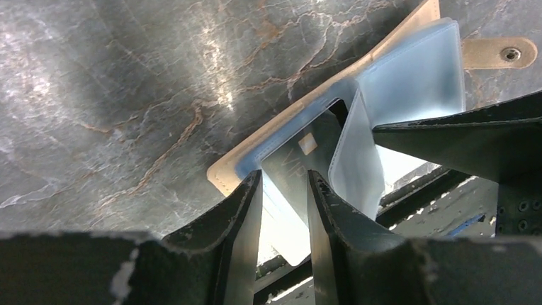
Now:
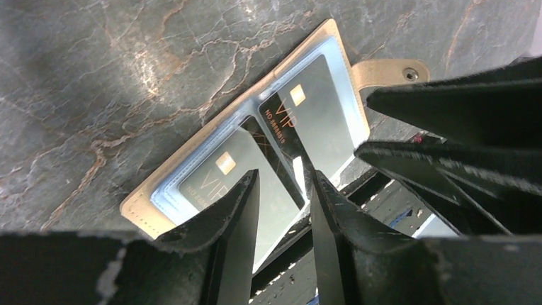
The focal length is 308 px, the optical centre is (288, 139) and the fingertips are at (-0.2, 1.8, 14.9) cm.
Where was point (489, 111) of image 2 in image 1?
out of view
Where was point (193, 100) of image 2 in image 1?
[284, 70]
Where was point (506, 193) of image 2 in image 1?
out of view
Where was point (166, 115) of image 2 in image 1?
[258, 83]
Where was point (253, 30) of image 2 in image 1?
[347, 4]
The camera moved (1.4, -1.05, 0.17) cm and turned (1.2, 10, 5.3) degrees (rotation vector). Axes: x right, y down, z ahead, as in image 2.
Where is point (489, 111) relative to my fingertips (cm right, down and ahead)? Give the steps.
Same point in image 1: out of view, so can't triangulate
Estimated depth ≈ 14.7 cm
Right of the camera = (x − centre x) × depth / focal length = (489 − 288) × 14.7 / 308 = 9.6 cm
Down from the camera = (y − centre y) × depth / focal length = (111 − 139) × 14.7 / 308 = -1.3 cm
From the fingertips = (right, down, depth) − fingertips = (9.6, -1.3, 14.7) − (-0.2, 1.8, 14.9) = (9.8, -3.1, -0.2) cm
Would the fingertips close on that exact spot? no
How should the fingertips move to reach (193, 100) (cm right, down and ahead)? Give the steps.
Same point in image 1: (284, 70)
Lens distortion: small
Without the rotation = (284, 70) rotated by (-1.2, -10, -5.3) degrees = (224, 79)
Disparity in x = 224 − 193 = 31 px
Pixels from centre = 224 − 288 = -64 px
Depth = (focal length × move right − pixels from centre × move ahead) / disparity = (308 × 1.4 − (-64) × 0.17) / 31 = (431.2 − (-10.88)) / 31 = 442.08 / 31 = 14.3 cm
Right of the camera = (x − centre x) × depth / focal length = (193 − 288) × 14.3 / 308 = -4.4 cm
Down from the camera = (y − centre y) × depth / focal length = (100 − 139) × 14.3 / 308 = -1.8 cm
From the fingertips = (right, down, depth) − fingertips = (-4.4, -1.8, 14.3) − (-0.2, 1.8, 14.9) = (-4.2, -3.6, -0.6) cm
Would the fingertips close on that exact spot? no
